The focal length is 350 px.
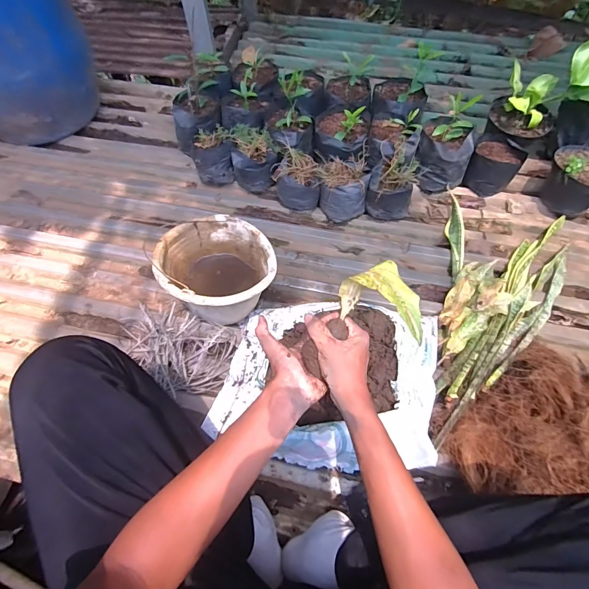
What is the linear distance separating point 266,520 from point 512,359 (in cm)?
59.0

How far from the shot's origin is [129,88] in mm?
1280

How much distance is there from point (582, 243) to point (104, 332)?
4.076 ft

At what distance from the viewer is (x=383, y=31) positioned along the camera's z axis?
1510 mm

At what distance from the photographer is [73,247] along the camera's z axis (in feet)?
3.089

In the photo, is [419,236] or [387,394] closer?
[387,394]

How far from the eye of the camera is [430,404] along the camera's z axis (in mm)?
693

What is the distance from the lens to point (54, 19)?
0.923m

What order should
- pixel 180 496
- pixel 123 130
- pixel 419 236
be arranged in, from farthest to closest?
pixel 123 130, pixel 419 236, pixel 180 496

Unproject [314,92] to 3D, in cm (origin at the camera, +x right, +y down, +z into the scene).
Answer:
(6.0, -62.4, 104.6)

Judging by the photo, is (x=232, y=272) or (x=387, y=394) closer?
(x=387, y=394)

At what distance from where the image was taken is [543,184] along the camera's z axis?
97.2 centimetres

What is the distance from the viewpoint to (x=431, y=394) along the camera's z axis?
704 millimetres

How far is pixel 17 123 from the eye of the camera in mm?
1028

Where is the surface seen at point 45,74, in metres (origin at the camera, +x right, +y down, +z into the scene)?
(-0.715, -0.634, 0.964)

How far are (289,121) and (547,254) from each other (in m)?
0.752

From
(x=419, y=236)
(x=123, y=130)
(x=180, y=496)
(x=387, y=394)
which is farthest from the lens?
(x=123, y=130)

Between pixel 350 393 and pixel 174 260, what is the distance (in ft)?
1.768

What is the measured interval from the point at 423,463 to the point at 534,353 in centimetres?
31.2

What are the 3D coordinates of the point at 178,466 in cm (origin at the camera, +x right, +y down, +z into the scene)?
(-13.8, 20.2, 43.3)

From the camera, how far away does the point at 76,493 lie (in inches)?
15.98

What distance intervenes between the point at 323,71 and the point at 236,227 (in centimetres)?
90.9

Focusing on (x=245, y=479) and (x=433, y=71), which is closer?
(x=245, y=479)
